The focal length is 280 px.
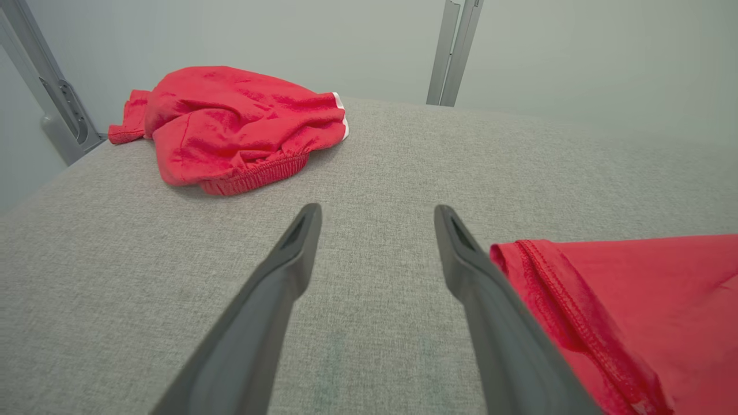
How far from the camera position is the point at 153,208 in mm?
211

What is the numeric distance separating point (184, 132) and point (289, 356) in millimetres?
186

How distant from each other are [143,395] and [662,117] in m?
1.035

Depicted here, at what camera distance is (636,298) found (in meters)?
0.163

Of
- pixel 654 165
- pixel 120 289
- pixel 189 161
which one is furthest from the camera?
pixel 654 165

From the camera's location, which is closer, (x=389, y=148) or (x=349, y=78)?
(x=389, y=148)

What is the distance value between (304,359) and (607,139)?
1.410ft

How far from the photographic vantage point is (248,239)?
0.193m

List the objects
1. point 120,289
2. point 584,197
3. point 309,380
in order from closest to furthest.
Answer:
point 309,380 → point 120,289 → point 584,197

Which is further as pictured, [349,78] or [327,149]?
[349,78]

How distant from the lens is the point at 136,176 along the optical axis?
241 millimetres

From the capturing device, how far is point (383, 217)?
21.4 cm

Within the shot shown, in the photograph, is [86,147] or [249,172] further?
[86,147]

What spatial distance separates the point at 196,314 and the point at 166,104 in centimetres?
18.1

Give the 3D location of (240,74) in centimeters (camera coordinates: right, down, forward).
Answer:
(-14.7, -13.9, 31.6)

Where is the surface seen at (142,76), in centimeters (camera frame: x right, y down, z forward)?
(-60.6, -31.9, 72.3)

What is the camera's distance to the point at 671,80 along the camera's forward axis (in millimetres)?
607

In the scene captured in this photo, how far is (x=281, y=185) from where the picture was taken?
0.768 ft

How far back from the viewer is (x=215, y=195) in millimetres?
220

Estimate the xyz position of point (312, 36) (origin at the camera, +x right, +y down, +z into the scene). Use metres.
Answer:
(-0.130, -0.366, 0.634)

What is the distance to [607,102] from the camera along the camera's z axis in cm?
65.5

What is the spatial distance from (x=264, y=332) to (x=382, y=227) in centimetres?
14.7

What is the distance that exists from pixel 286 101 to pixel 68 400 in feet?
0.938
